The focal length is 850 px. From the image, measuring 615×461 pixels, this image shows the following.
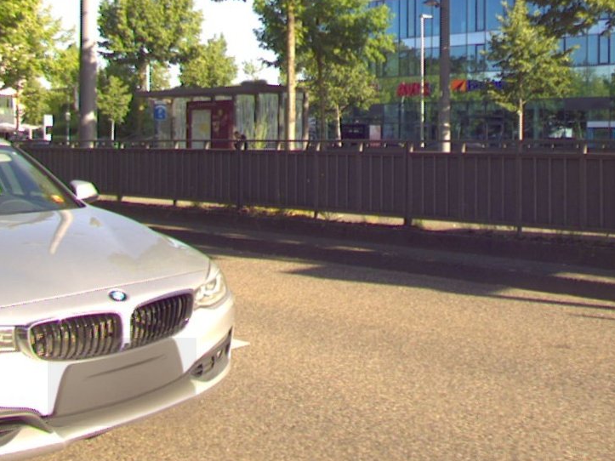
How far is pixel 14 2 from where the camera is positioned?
62.8 ft

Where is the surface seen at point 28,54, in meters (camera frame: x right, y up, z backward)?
(-12.90, 7.96, -39.39)

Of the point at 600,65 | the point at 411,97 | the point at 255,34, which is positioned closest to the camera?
the point at 255,34

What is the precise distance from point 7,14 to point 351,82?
24.8m

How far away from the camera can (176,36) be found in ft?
106

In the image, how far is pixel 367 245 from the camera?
9.37 metres

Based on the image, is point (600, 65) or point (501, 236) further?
point (600, 65)

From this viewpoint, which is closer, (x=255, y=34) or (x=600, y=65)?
(x=255, y=34)

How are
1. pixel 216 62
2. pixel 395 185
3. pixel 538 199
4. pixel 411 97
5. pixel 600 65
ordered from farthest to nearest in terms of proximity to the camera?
1. pixel 411 97
2. pixel 216 62
3. pixel 600 65
4. pixel 395 185
5. pixel 538 199

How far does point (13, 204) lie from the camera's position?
5.57m

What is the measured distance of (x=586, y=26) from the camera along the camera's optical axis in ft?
66.3

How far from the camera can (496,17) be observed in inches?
1339

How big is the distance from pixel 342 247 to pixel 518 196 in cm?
203

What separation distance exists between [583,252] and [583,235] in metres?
0.27

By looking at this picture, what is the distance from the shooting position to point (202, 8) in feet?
112

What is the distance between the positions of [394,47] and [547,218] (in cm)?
1964

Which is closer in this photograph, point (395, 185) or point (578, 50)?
point (395, 185)

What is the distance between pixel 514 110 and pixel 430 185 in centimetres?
2685

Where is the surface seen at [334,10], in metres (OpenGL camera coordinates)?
(0.85, 6.55, -25.51)

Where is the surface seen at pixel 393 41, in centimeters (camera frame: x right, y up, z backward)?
(279, 591, -2679)

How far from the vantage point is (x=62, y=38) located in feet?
134

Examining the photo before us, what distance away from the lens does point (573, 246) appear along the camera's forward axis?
7913 millimetres

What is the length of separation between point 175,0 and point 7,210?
28752mm
